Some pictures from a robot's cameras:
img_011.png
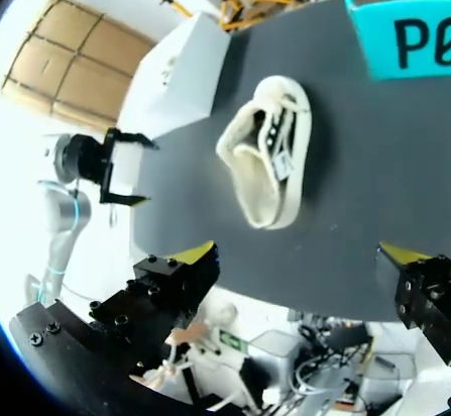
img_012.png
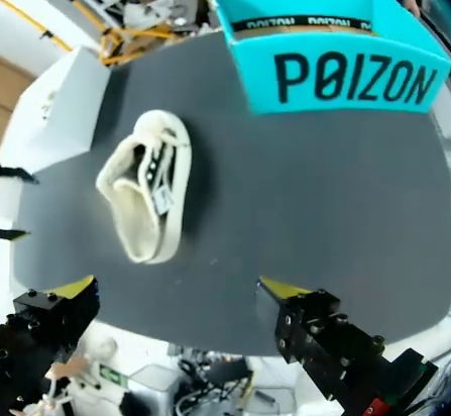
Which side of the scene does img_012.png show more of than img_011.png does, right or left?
Right
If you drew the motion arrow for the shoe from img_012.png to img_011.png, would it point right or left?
Right
